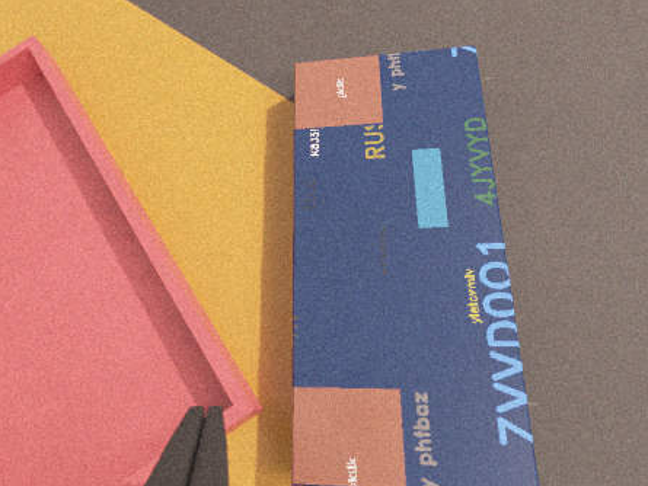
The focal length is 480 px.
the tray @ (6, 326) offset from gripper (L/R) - left: 11 cm
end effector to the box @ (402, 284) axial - 5 cm
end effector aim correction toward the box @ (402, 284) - right: 7 cm and up: 3 cm
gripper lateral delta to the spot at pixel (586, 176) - right: 16 cm
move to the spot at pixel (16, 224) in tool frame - left: 11 cm, up: 4 cm and forward: 12 cm
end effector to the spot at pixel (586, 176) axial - 8 cm
